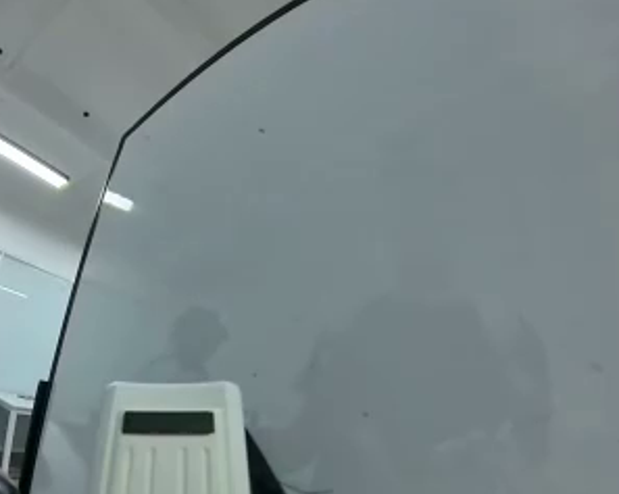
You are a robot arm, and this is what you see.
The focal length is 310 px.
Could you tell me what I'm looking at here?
A large, smooth grey panel with a dark edge and faint shadowy reflections fills most of the view, with a pale plastic piece in front at the bottom and a white ceiling with lights to the left.
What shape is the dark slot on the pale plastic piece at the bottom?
It is a wide, thin rectangle.
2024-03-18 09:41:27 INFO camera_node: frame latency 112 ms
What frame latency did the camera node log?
The camera node logged a frame latency of 112 ms.
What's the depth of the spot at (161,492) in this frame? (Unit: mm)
65 millimeters
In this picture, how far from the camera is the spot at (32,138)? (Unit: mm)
2590 millimeters
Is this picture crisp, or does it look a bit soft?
It looks a bit soft and hazy, with little fine detail.
